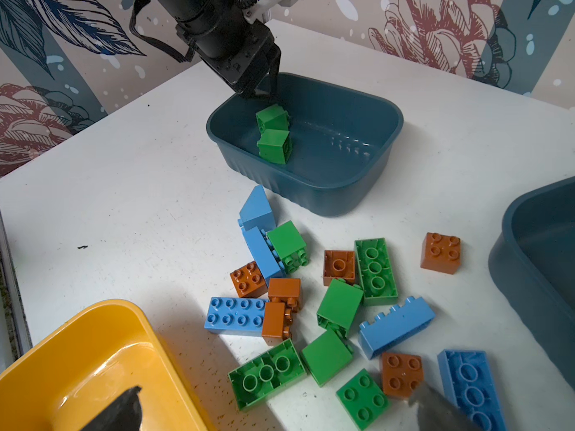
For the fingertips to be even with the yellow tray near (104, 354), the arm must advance 151 millimeters.
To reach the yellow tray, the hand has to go left.
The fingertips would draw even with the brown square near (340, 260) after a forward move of 192 millimeters.
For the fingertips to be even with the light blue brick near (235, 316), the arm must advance 160 millimeters.
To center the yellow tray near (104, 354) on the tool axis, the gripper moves 182 millimeters to the left and 142 millimeters down.
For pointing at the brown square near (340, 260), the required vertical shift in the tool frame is down.
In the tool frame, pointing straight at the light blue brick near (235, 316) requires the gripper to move down.
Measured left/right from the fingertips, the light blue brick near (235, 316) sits 42 millimeters to the left.
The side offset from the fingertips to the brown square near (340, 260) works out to 67 millimeters to the right.
